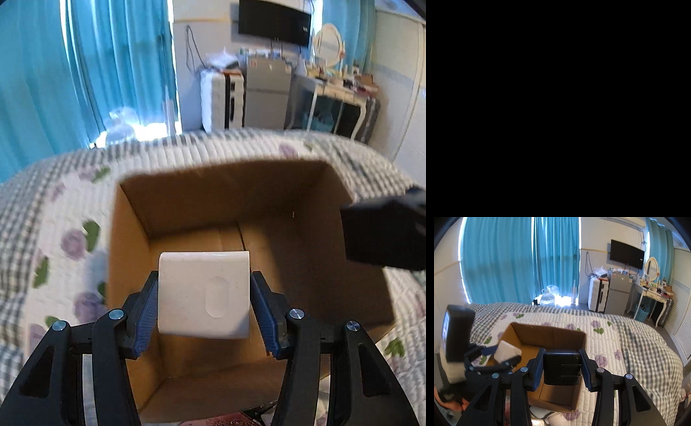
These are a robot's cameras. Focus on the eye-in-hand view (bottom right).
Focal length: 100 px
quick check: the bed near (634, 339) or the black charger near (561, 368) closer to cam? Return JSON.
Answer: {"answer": "black charger"}
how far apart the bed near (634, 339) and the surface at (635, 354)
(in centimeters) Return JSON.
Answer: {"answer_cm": 7.2}
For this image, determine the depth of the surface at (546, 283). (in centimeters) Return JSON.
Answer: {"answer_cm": 205.2}
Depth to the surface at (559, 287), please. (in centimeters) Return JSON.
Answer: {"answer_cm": 205.3}
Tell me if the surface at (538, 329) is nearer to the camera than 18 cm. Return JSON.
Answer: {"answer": false}
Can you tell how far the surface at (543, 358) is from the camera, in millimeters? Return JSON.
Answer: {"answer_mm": 100}
